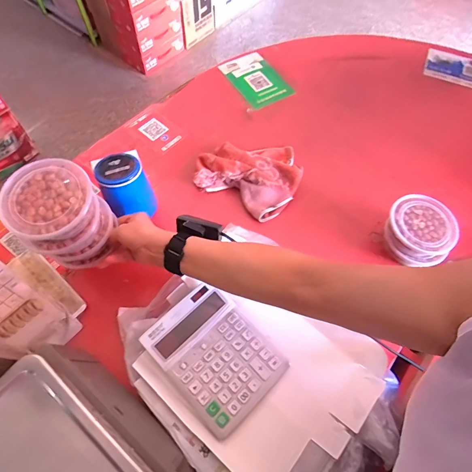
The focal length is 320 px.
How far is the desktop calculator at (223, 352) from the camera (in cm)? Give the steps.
Opposite edges: (169, 310), (257, 404)
Physical size ~ 19.7 cm
Size in the image = sqrt((257 - 169)**2 + (404 - 310)**2) = 129 px
Depth = focal length * physical size / size in the image = 320 * 19.7 / 129 = 48.9 cm
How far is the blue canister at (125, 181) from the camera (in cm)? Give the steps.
Opposite edges: (121, 153), (150, 217)
Physical size ~ 12.5 cm
Size in the image = sqrt((150 - 121)**2 + (217 - 153)**2) = 70 px
Depth = focal length * physical size / size in the image = 320 * 12.5 / 70 = 57.1 cm
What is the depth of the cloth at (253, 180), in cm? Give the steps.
Opposite edges: (193, 180), (301, 180)
Physical size ~ 21.9 cm
Size in the image = 301 - 193 = 108 px
Depth = focal length * physical size / size in the image = 320 * 21.9 / 108 = 64.9 cm
